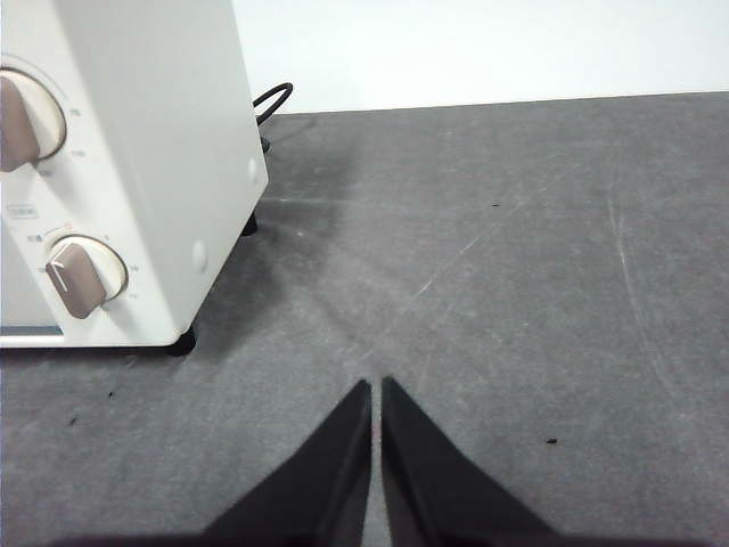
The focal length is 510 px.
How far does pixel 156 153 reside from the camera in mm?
251

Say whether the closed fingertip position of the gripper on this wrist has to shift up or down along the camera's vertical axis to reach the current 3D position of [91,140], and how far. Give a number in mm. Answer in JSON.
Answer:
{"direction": "up", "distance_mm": 84}

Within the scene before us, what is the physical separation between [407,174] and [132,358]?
1.003ft

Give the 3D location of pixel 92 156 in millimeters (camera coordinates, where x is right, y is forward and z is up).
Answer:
(-117, 216, 48)

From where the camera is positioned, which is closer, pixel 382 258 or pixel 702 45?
pixel 382 258

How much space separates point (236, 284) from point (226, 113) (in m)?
0.118

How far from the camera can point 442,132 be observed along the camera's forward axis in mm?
599

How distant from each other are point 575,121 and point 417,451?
59.7cm

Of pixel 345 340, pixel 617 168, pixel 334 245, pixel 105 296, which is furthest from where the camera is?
pixel 617 168

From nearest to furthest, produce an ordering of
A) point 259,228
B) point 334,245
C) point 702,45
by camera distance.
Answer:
point 334,245, point 259,228, point 702,45

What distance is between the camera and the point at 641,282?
0.339m

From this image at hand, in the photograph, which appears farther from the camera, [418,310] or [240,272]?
[240,272]

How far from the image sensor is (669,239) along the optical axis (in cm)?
37.9

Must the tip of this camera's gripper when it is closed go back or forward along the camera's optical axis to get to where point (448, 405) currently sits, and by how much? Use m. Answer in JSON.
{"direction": "forward", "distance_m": 0.142}

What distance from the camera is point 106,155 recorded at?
0.216 m

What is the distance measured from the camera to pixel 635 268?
13.87 inches

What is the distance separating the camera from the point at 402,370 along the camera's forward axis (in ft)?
0.944

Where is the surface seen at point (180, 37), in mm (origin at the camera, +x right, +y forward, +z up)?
(-104, 279, 127)

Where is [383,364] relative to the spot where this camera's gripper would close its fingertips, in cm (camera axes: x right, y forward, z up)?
(0.5, 17.0, -2.3)

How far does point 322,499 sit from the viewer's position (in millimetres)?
73

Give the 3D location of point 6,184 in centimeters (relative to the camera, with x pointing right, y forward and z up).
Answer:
(-16.1, 22.5, 3.9)

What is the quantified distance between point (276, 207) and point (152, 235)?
22.7cm

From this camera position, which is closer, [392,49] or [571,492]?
[571,492]

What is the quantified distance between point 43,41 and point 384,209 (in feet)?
0.965

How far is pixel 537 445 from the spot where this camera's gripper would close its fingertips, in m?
0.150

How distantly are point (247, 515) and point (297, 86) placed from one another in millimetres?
672

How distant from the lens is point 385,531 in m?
0.212
